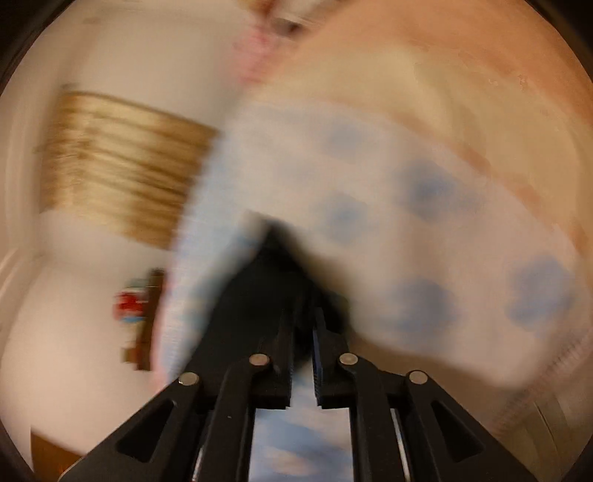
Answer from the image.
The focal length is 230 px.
> The spot at pixel 219,207 is how far from the camera (centimetres)? Just the number.
47.3
> distance from camera to the spot at pixel 373,258 (centimetres)? Just the number.
11.4
> the depth at the spot at pixel 394,156 (centimetres)? Just the number.
11.3
> Estimate the camera's range to the spot at pixel 318,128. Report lengths in centimetres. Just the number.
18.4
> I'm checking: the spot at pixel 194,102 further than 400 centimetres from the camera? Reply YES or NO.
NO
> Where along the depth axis is the spot at pixel 246,173, counting from the camera (centimetres)? Just the number.
36.0
